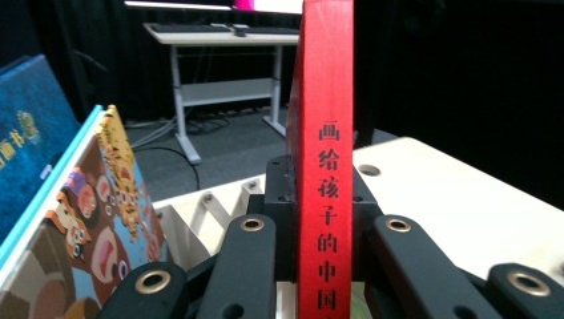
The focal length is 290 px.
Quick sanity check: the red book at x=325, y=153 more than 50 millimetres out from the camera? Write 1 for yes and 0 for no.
1
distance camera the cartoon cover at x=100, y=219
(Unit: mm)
145 millimetres
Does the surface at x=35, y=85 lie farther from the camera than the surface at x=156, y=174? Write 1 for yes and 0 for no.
0
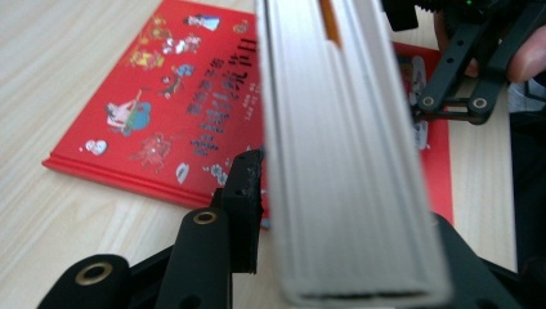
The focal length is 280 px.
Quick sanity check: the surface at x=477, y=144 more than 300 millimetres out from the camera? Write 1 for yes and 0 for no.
0
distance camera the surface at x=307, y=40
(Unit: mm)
101 millimetres
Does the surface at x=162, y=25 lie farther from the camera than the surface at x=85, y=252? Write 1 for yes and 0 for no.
1
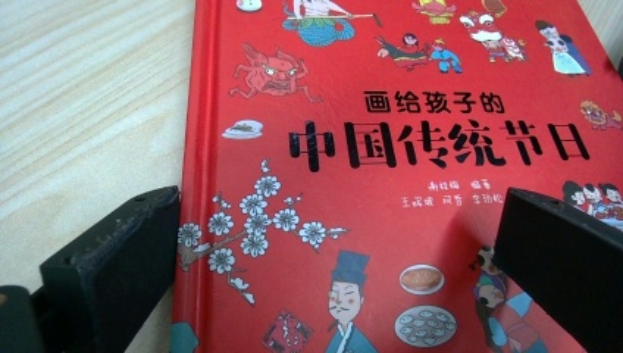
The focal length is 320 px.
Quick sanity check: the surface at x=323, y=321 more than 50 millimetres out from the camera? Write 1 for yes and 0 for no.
1
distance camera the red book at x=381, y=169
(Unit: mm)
94 millimetres
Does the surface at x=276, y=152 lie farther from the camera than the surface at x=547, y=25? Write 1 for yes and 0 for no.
0
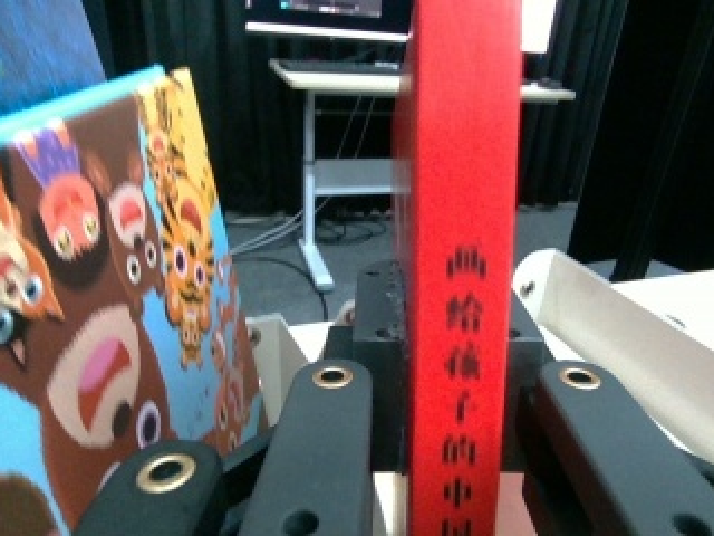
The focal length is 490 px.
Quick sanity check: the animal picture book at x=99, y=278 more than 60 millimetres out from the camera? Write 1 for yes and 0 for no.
1
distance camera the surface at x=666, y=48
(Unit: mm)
1430 millimetres
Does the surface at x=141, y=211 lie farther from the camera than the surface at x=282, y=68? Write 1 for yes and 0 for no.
0
